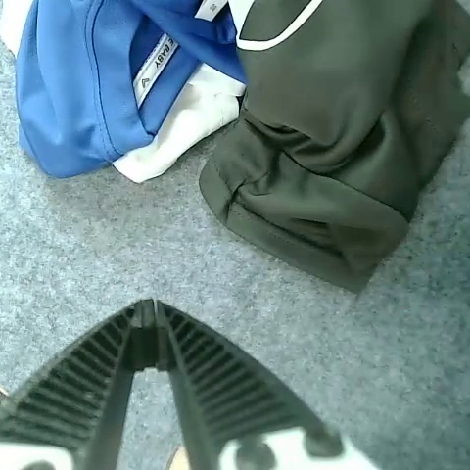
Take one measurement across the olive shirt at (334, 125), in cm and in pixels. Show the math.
Real size: about 10.6 cm
Endpoints: (243, 100), (442, 156)
Size in the image = sqrt((442 - 243)^2 + (156 - 100)^2) = 207 px
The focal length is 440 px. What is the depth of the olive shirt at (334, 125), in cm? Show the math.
Depth = focal length * real size / size in the image = 440 * 10.6 / 207 = 22.5 cm
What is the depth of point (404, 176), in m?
0.210
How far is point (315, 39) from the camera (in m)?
0.182
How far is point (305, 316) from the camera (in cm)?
25.2
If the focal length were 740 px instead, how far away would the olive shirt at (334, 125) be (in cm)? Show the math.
Depth = focal length * real size / size in the image = 740 * 10.6 / 207 = 37.9 cm
